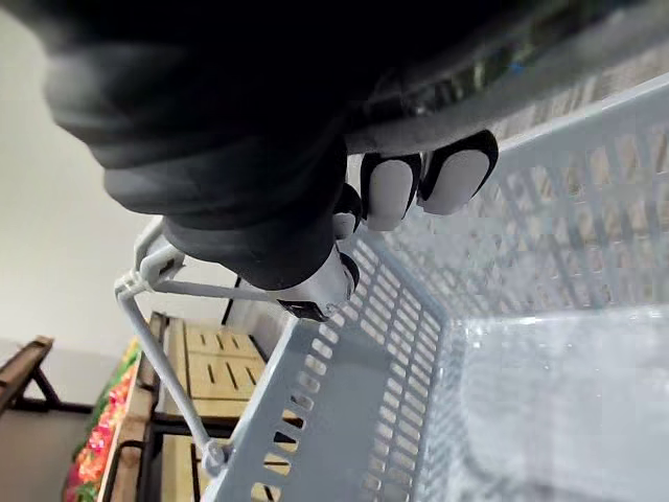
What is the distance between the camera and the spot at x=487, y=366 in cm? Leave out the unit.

31.0

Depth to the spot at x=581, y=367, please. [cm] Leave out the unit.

25.5

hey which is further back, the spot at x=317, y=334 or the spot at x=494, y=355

spot at x=494, y=355

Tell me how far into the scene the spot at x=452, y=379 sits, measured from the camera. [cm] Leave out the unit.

32.0

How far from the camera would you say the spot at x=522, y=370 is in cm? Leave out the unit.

28.8

